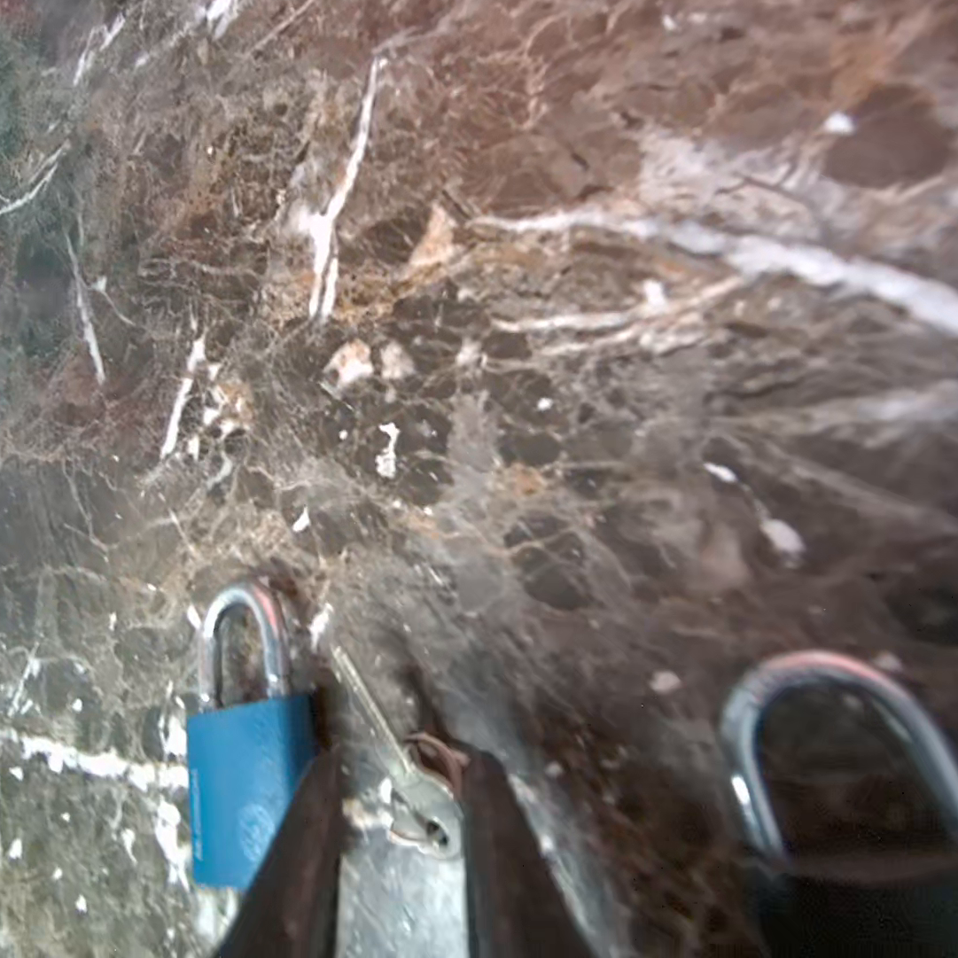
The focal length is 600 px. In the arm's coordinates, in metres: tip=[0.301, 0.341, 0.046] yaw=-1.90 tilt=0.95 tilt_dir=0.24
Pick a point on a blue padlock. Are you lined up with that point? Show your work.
Blue padlock: at (253, 742)
Spot straight below the gripper: (477, 756)
Gap right in the image ≈ -0.049 m
Gap up in the image ≈ 0.000 m
Image right, in the arm's axes = (cos(yaw), sin(yaw)) = (cos(-1.90), sin(-1.90)) = (-0.323, -0.946)
Image up, in the arm's axes = (-sin(yaw), cos(yaw)) = (0.946, -0.323)
Move = gap right × image right + gap up × image up = -0.049 × (-0.323, -0.946) + 0.000 × (0.946, -0.323) = (0.016, 0.046) m
New position = tip + move = (0.301, 0.341) + (0.016, 0.046) = (0.317, 0.387) m
Distance to move = √(0.016² + 0.046²) = 0.049 m
Lined up (within 0.02 m)? 0.049 ≥ 0.02, so no
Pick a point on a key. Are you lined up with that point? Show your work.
Key: at (424, 800)
Spot straight below the gripper: (477, 756)
Gap right in the image ≈ -0.013 m
Gap up in the image ≈ -0.009 m
Image right, in the arm's axes = (cos(yaw), sin(yaw)) = (cos(-1.90), sin(-1.90)) = (-0.323, -0.946)
Image up, in the arm's axes = (-sin(yaw), cos(yaw)) = (0.946, -0.323)
Move = gap right × image right + gap up × image up = -0.013 × (-0.323, -0.946) + (-0.009) × (0.946, -0.323) = (-0.004, 0.015) m
New position = tip + move = (0.301, 0.341) + (-0.004, 0.015) = (0.297, 0.356) m
Distance to move = √((-0.004)² + 0.015²) = 0.016 m
Lined up (within 0.02 m)? 0.016 < 0.02, so yes
